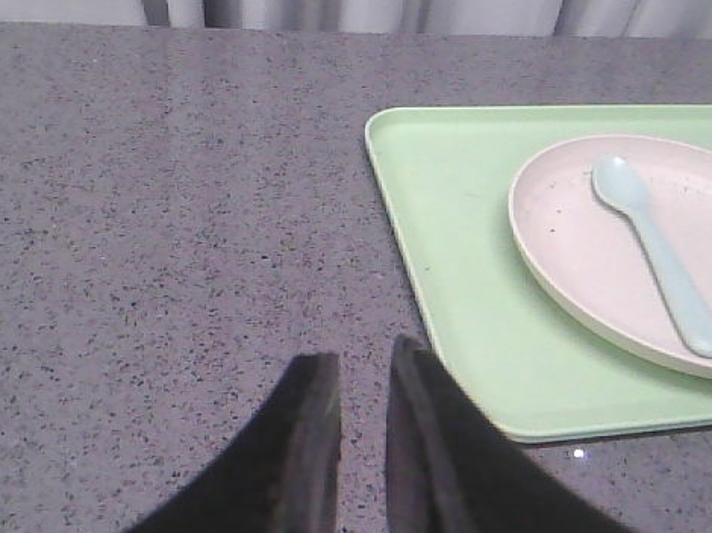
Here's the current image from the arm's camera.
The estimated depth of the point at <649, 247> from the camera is 42.3 centimetres.
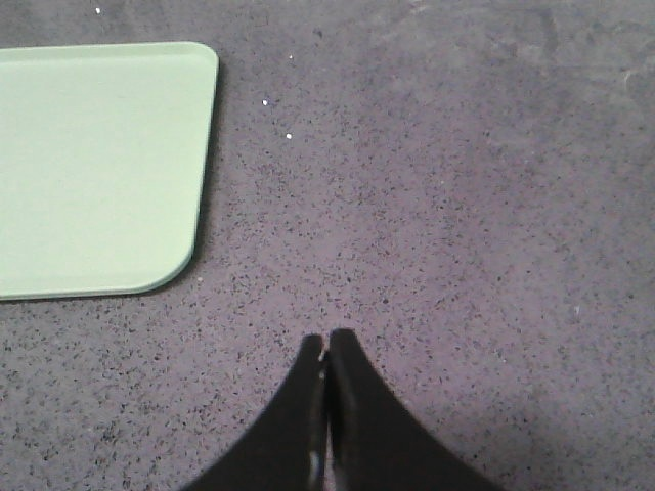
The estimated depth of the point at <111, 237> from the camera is 34.1 centimetres.
